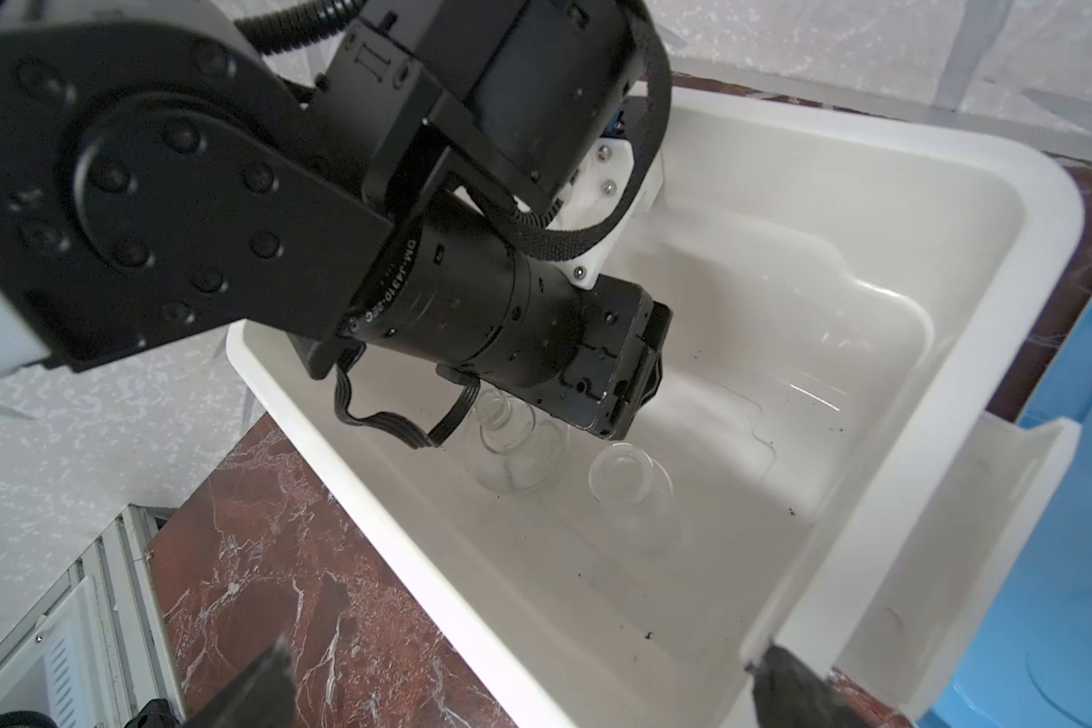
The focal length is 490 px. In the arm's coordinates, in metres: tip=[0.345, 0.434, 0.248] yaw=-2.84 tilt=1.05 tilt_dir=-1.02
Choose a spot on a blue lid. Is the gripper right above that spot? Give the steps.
Blue lid: pixel (1082, 708)
Going straight down, the gripper lands at: (673, 683)
Error right in the image ≈ 0.175 m
Error up in the image ≈ -0.011 m
Image right, in the arm's axes = (cos(yaw), sin(yaw)) = (cos(-2.84), sin(-2.84)) = (-0.955, -0.297)
Image up, in the arm's axes = (-sin(yaw), cos(yaw)) = (0.297, -0.955)
Move = error right * image right + error up * image up = 0.175 * (-0.955, -0.297) + (-0.011) * (0.297, -0.955) = (-0.170, -0.041) m
New position = tip + move = (0.345, 0.434) + (-0.170, -0.041) = (0.175, 0.393) m
Distance to move = sqrt((-0.170)^2 + (-0.041)^2) = 0.175 m
Lined up (within 0.02 m)? 0.175 >= 0.02, so no
